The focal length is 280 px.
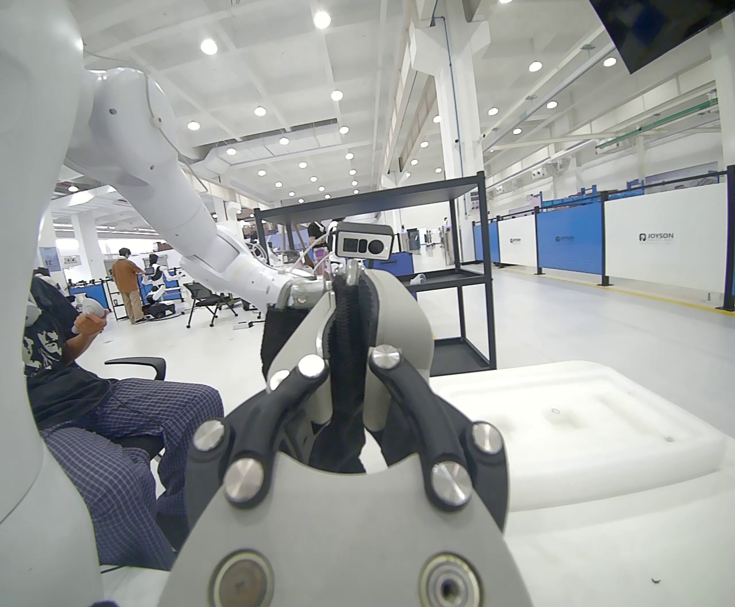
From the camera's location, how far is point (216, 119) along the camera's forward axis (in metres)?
4.916

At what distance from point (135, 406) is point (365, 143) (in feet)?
21.049

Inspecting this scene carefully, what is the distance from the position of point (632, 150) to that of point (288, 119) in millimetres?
5897

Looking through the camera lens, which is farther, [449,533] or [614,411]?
[614,411]

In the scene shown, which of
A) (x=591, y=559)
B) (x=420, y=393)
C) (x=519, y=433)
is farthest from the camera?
(x=519, y=433)

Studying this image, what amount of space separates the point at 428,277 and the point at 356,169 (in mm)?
5853

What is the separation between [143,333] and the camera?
3502 mm

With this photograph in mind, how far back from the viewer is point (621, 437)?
1.006ft

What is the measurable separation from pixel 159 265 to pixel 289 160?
3540 mm

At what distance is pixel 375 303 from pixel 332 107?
606.3 centimetres

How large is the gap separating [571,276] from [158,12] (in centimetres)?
631.9

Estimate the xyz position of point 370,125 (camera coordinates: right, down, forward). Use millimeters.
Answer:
(321, -3511, 5644)

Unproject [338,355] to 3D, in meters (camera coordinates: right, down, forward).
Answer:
(-0.007, 0.026, 0.118)

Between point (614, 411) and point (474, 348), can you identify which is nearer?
point (614, 411)

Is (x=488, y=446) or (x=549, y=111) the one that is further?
(x=549, y=111)

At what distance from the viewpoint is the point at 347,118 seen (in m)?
5.415

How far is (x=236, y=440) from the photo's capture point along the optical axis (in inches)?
2.76

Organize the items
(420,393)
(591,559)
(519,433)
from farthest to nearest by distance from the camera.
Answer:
(519,433), (591,559), (420,393)

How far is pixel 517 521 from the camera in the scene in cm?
27.1

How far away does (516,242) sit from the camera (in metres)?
4.397

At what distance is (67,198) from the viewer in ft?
16.540

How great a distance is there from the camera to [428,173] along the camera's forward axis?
18.930 ft

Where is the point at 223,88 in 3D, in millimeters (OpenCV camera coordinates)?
(-2119, -3346, 4321)
